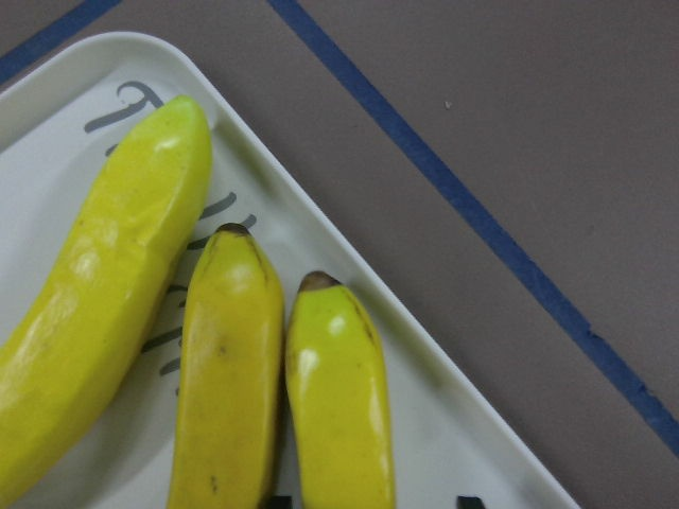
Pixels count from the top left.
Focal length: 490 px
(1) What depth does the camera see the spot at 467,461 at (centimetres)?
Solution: 18.3
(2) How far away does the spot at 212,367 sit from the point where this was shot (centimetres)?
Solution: 15.0
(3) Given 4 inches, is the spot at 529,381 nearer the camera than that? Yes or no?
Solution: No.
